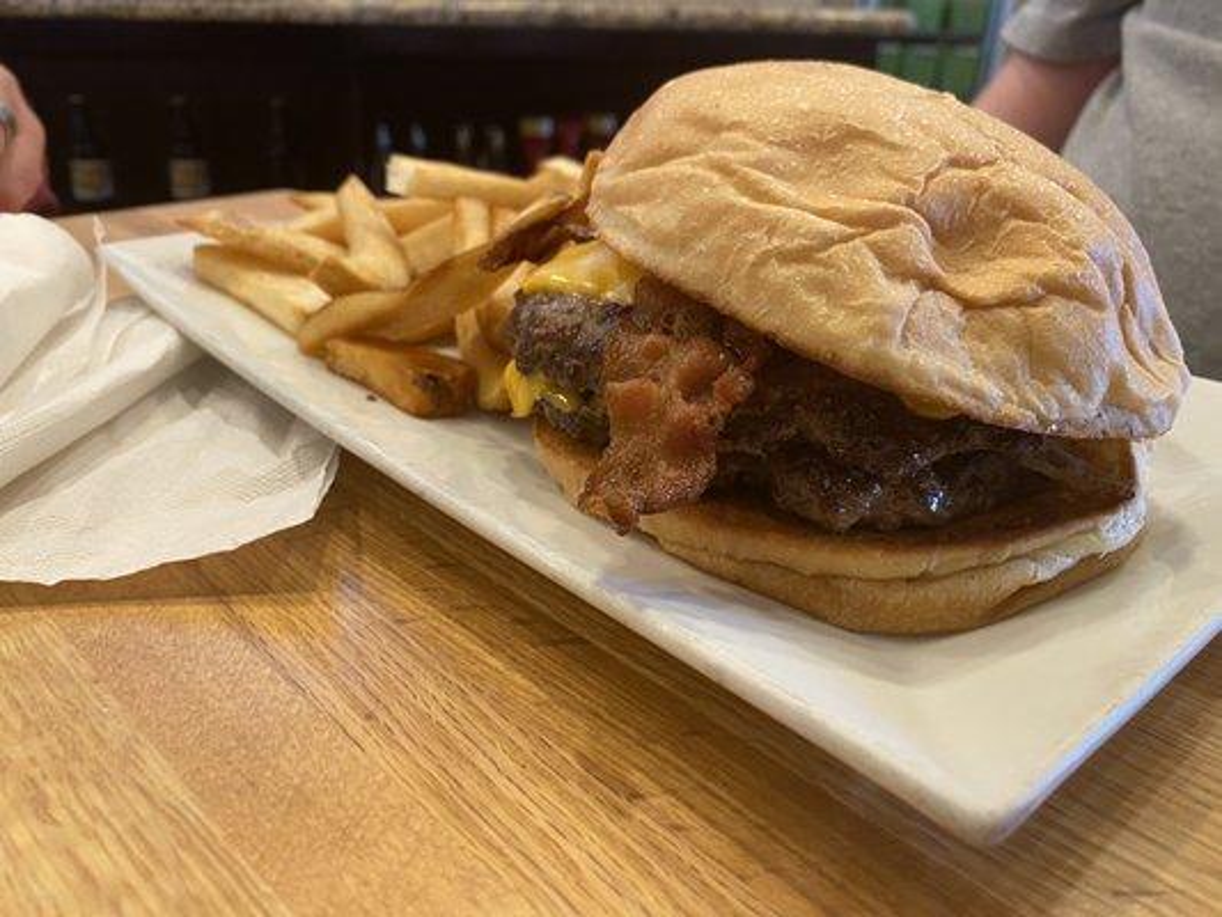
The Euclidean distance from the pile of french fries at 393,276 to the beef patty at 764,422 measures 14.5 cm.
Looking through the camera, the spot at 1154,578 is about 32.7 cm away.
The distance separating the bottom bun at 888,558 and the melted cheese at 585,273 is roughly 9.0 cm.
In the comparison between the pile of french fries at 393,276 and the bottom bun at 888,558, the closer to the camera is the bottom bun.
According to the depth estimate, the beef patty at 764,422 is 31.8 cm from the camera.
